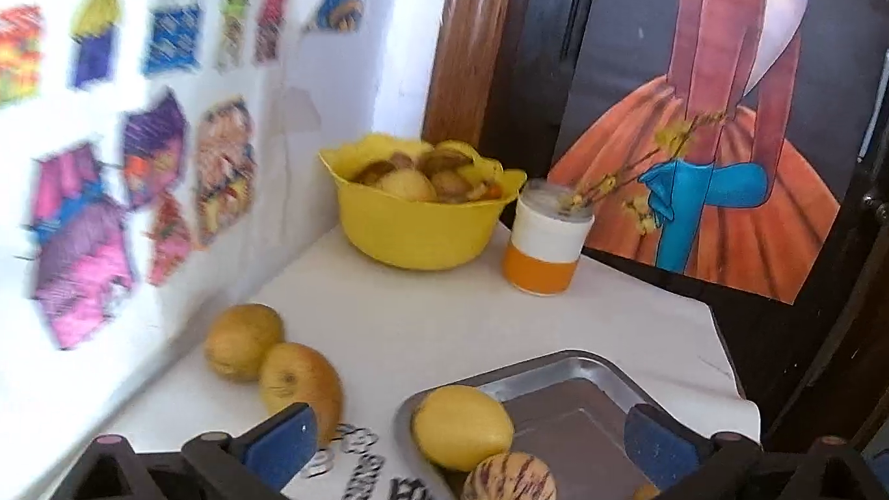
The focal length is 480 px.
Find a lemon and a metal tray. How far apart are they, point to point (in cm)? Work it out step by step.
Lemon: at (462, 427), depth ≈ 27.4 cm
Metal tray: at (571, 367), depth ≈ 40.1 cm
Gap in the image plane ≈ 9.2 cm
Depth gap = 40.1 - 27.4 = 12.7 cm
Straight-line distance = √(gap in the image plane² + depth gap²) = √(9.2² + 12.7²) = 15.7 cm
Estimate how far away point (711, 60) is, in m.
0.66
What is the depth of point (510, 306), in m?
0.48
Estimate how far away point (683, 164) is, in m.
0.76
